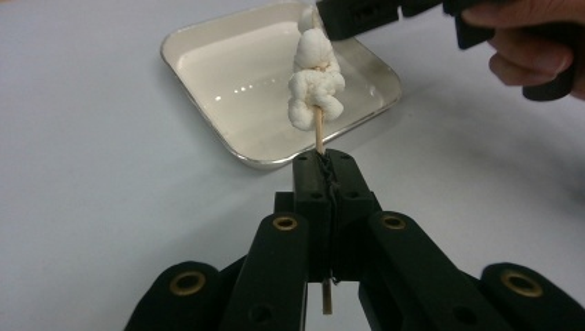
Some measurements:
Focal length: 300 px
Input: Would you say the surface at (536, 155) is behind the pale grey desk @ (83, 179), depth-wise, from the camera's view?
Output: yes
Input: distance from the pale grey desk @ (83, 179) to the surface at (294, 218), in m? Roughly is fine. Just the number.
Output: 0.17
Input: In three-dimensional space, how far apart are the surface at (536, 155) and the surface at (284, 204), in m? Roughly is fine. Just the number.
Output: 0.25
Input: Can you tell if the surface at (39, 179) is closer to the camera than the surface at (284, 204)?
Output: no
Input: Depth comparison between the surface at (50, 155) and the surface at (362, 200): which is farther?
Output: surface at (50, 155)
Input: Work out how far the surface at (294, 218) is from the camera's viewpoint. [m] Roughly is fine. Just the number.
Output: 0.08
Input: Under 0.2 m from the camera, the surface at (346, 214)?
Output: yes
Input: What is the direct line distance between the surface at (50, 155) and the surface at (346, 214), in m? Roughly is fine. Just the number.
Output: 0.20
